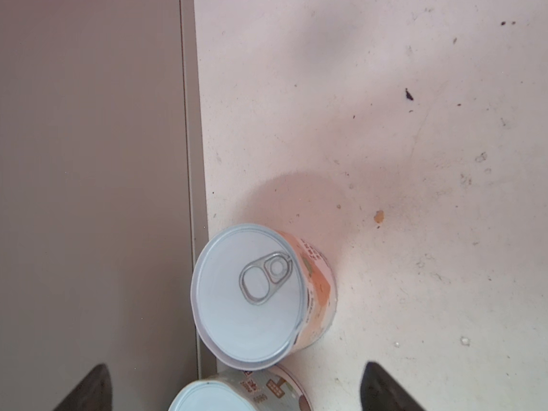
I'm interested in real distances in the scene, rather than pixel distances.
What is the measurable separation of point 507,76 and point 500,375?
0.156m

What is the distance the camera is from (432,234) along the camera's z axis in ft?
0.684

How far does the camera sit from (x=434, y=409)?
0.192 metres

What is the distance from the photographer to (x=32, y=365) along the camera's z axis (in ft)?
0.451

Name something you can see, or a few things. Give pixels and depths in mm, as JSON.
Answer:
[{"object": "orange-label can", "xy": [249, 297], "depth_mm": 183}]

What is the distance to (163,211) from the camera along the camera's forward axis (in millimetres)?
239

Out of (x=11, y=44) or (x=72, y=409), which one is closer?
(x=72, y=409)

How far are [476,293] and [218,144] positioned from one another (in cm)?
21.2

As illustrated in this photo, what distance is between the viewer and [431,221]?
0.210 m

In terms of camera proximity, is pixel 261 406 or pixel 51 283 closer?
pixel 51 283

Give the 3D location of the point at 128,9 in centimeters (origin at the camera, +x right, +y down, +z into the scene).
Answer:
(-12.0, -15.1, 24.8)

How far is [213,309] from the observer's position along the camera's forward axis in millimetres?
192

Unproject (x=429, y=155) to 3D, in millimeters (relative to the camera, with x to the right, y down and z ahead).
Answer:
(95, -30, 217)

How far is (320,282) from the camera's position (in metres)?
0.193

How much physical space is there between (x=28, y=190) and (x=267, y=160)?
0.169 m

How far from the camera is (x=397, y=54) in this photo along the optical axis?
0.238 m

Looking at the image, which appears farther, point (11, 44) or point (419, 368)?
point (419, 368)

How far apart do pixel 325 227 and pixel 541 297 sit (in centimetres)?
11.5
